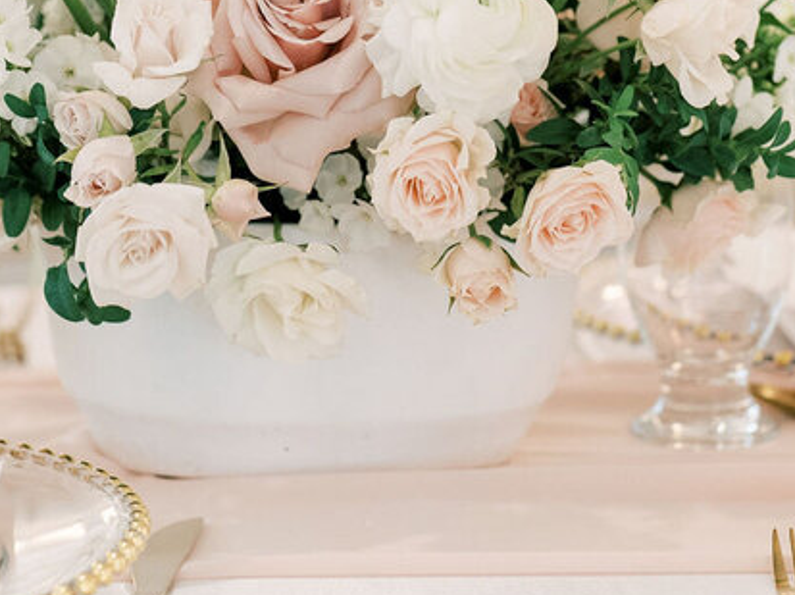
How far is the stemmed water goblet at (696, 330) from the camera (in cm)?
93.6
